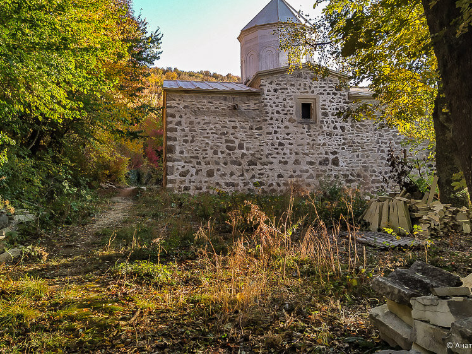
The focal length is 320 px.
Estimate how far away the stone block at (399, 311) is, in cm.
260.0
